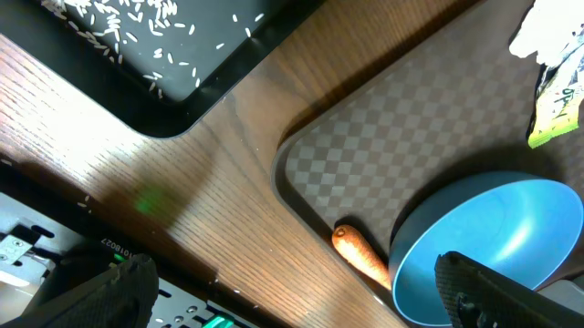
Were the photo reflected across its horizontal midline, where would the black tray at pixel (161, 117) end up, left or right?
Left
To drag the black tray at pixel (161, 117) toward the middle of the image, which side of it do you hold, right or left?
Right
